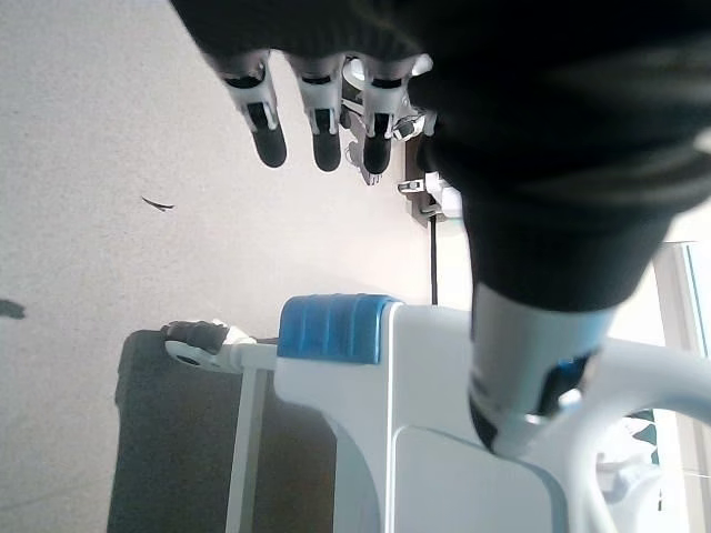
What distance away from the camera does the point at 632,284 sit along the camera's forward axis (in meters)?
0.071

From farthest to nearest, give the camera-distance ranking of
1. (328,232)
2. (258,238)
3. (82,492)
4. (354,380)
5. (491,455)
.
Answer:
(328,232) > (258,238) > (82,492) > (354,380) > (491,455)

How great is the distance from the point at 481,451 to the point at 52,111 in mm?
692

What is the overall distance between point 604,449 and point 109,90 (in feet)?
2.563

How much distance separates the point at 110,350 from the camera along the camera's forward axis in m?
0.545

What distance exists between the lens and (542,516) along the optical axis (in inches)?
9.12

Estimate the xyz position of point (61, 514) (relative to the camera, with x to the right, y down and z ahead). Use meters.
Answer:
(-0.419, 0.320, 0.485)

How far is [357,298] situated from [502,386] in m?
0.231

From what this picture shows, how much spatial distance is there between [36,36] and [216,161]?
301 millimetres

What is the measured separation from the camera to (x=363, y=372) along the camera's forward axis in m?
0.303

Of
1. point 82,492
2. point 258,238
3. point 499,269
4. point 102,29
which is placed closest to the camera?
point 499,269

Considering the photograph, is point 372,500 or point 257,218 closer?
point 372,500

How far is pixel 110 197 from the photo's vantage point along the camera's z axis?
557 millimetres

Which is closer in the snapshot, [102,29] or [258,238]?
[102,29]

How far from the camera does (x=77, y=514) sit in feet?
1.640

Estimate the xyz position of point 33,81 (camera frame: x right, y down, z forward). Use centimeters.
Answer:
(-45.6, -28.5, 48.1)

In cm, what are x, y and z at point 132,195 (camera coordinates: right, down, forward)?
(-38.0, -15.0, 58.5)

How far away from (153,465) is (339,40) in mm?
709

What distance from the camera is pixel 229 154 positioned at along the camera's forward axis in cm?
74.6

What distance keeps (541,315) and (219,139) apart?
2.604ft

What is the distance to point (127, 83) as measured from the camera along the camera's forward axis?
1.927 ft

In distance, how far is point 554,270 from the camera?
2.74 inches
